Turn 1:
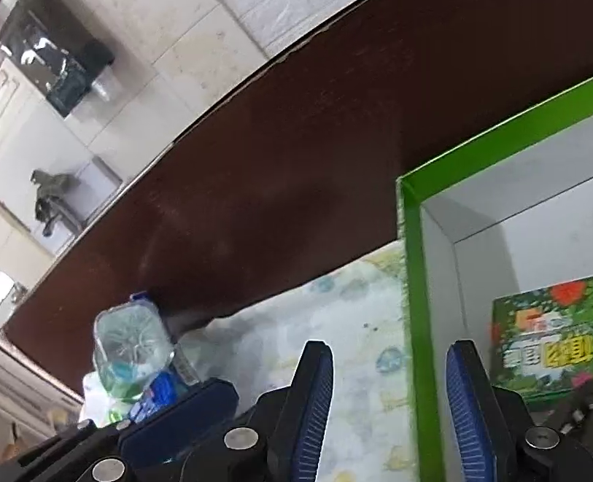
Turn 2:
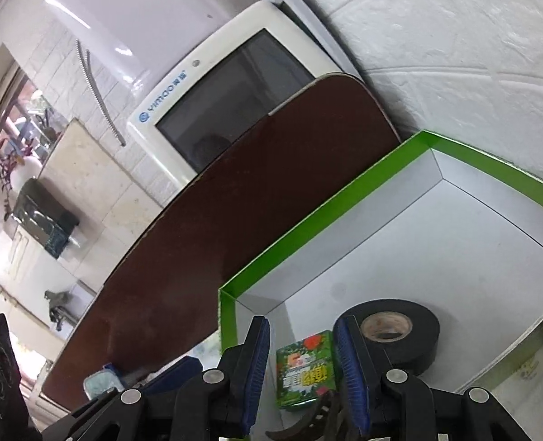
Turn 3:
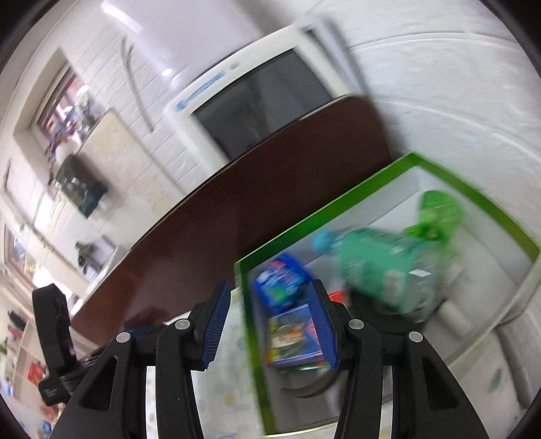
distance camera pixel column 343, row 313 approx. 8.5 cm
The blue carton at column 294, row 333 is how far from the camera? approx. 17.9 cm
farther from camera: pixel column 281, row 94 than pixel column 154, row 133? no
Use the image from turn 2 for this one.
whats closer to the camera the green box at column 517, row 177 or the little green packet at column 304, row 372 the green box
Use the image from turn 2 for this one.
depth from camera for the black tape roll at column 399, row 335 approx. 15.5 cm
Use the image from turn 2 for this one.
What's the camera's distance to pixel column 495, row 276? approx. 15.8 cm
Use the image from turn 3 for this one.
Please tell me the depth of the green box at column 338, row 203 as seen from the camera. approx. 22.9 cm
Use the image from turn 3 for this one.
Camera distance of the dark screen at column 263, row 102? approx. 21.1 cm
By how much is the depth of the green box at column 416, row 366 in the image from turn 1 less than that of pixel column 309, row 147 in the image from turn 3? 2.9 cm
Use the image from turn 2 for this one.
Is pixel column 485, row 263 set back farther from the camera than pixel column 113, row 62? no
